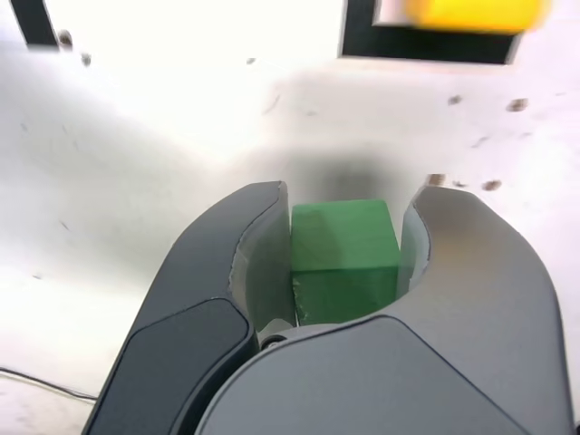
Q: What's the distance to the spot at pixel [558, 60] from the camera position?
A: 0.199m
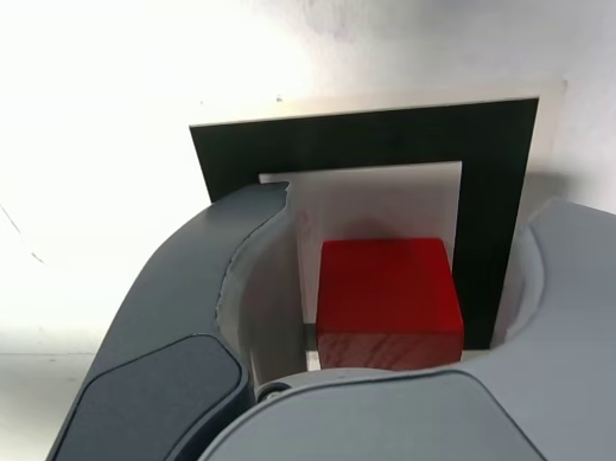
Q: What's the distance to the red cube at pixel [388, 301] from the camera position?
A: 0.131m
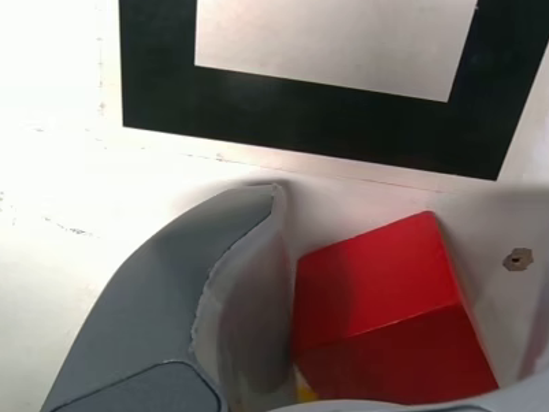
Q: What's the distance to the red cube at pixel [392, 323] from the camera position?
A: 0.114m
